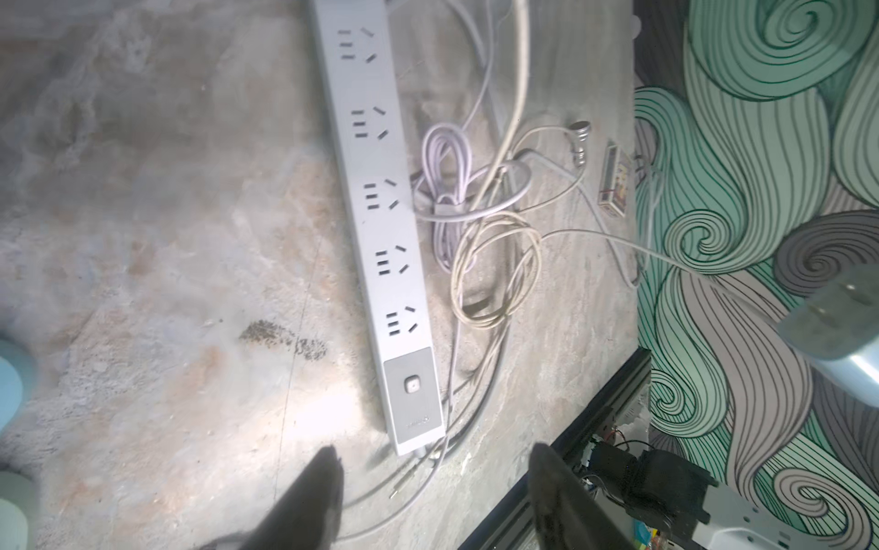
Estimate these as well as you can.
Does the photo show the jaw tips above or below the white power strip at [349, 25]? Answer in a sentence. In the photo, the jaw tips are below the white power strip at [349, 25].
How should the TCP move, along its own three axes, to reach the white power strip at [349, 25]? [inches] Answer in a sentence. Move the gripper 2.0 inches to the left, 5.3 inches up and 6.8 inches forward.
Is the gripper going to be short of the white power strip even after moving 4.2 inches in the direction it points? Yes.
